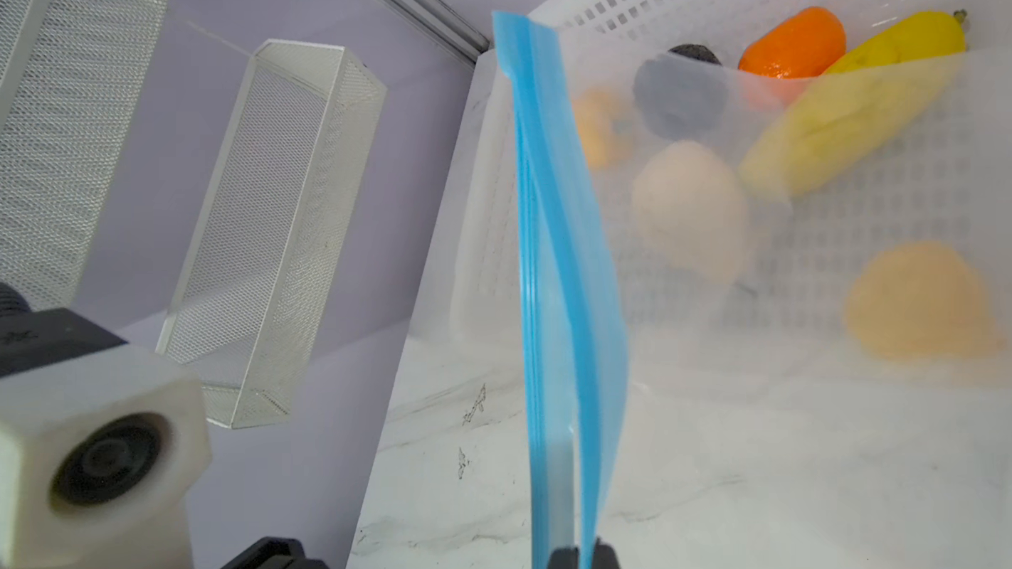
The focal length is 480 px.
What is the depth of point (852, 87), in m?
0.254
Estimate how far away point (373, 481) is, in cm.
58.5
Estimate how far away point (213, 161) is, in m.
0.491
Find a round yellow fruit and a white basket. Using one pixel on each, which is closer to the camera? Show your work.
Round yellow fruit: at (916, 312), depth: about 21.3 cm
White basket: at (247, 309), depth: about 50.7 cm
Comparison: 21.3 < 50.7
Closer: round yellow fruit
